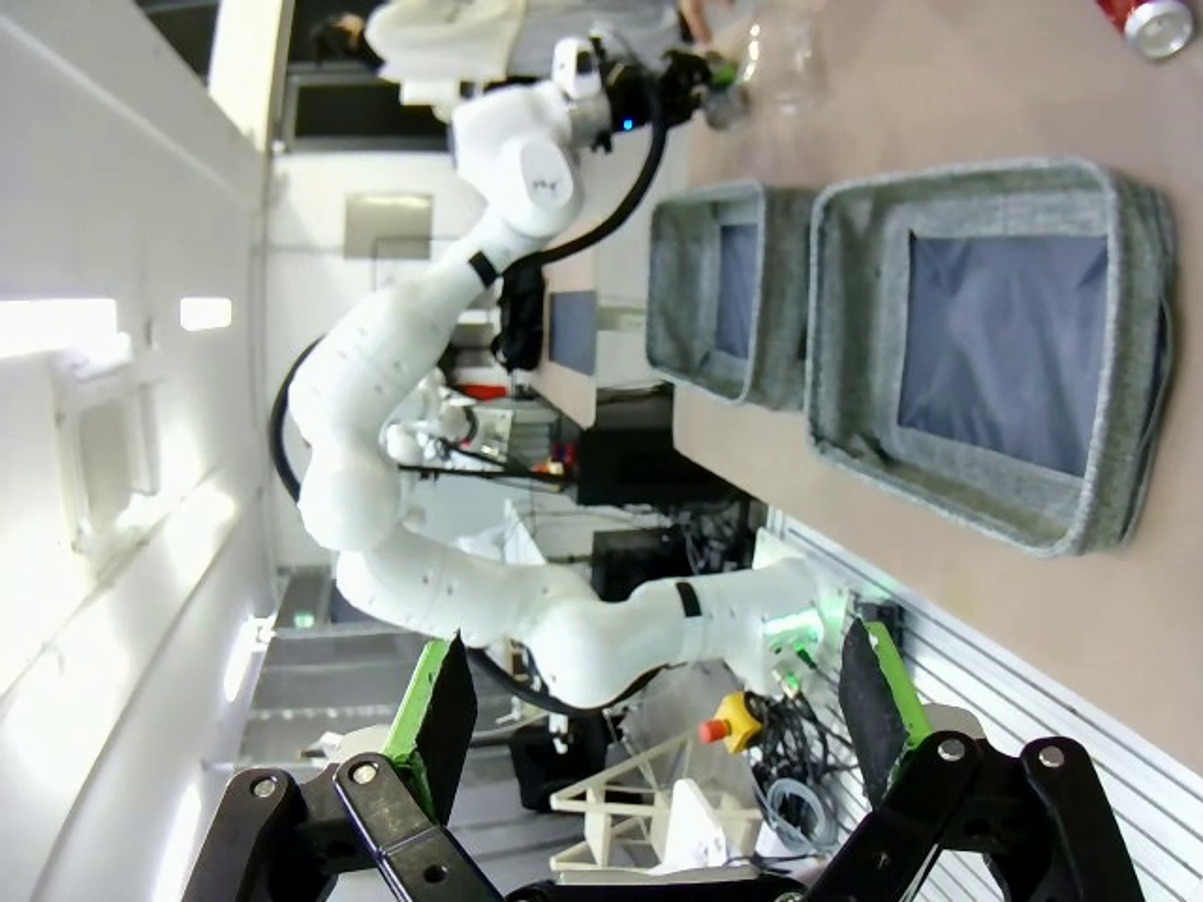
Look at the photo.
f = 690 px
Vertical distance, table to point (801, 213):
4.4 centimeters.
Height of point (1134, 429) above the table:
3.4 centimeters.
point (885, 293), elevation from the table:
1.6 centimeters.
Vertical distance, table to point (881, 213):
2.5 centimeters.
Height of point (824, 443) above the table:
7.1 centimeters.
